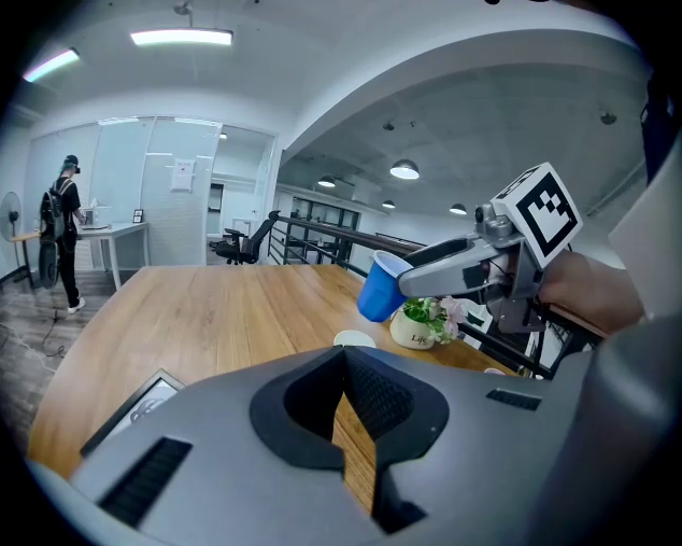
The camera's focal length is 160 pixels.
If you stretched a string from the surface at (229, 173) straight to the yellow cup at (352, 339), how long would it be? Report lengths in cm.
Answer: ~532.6 cm.
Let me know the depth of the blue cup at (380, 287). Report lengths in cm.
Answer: ~18.1 cm.
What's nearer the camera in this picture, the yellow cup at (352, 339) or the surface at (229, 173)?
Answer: The yellow cup at (352, 339).
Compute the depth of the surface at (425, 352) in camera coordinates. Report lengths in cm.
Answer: ~38.3 cm.
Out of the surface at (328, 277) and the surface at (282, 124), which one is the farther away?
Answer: The surface at (282, 124).
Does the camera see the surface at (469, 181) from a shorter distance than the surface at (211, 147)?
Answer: Nope.
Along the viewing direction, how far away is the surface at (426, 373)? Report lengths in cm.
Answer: ~6.3 cm.
